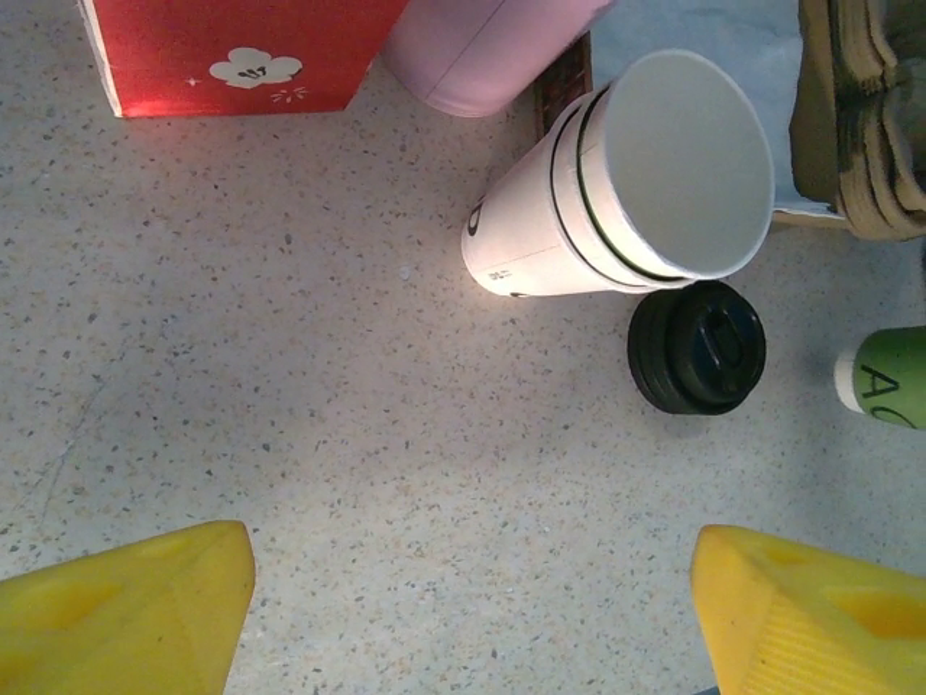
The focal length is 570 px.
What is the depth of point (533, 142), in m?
0.356
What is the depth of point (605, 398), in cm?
36.5
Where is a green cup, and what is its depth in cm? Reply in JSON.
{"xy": [878, 375], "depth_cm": 39.0}
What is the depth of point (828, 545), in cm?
44.9
